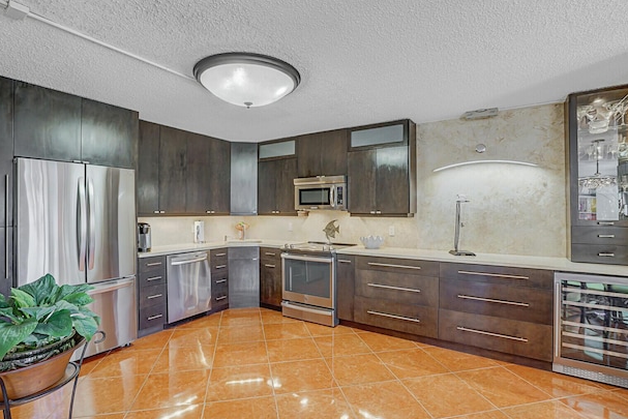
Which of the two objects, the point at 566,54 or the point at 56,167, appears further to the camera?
the point at 56,167

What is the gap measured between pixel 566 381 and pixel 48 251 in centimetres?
445

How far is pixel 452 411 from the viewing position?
222 centimetres

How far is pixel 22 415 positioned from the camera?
2.18m

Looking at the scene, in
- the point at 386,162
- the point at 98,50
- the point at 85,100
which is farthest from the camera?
the point at 386,162

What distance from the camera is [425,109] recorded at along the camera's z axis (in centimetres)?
342

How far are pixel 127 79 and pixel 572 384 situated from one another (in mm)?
4350

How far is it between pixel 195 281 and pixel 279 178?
1.85m

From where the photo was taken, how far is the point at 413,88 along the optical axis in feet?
9.33

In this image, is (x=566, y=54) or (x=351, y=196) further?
(x=351, y=196)

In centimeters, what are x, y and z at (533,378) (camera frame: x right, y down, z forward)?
(183, 141, 265)

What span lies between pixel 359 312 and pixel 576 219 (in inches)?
92.1

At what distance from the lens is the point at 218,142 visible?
188 inches

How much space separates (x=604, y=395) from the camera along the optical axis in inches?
93.6

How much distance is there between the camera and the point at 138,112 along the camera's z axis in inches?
137

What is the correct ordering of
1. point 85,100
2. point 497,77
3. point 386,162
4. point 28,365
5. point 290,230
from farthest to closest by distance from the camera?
point 290,230
point 386,162
point 85,100
point 497,77
point 28,365

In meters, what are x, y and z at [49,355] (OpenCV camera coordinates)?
(-0.94, 0.52, 1.15)

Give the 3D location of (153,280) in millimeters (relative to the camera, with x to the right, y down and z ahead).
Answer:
(-1811, 807, 3644)

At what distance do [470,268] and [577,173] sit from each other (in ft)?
4.28

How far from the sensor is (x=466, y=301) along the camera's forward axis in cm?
310

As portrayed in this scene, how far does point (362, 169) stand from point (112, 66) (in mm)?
2753

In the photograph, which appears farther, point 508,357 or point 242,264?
point 242,264

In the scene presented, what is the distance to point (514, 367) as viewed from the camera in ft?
9.31
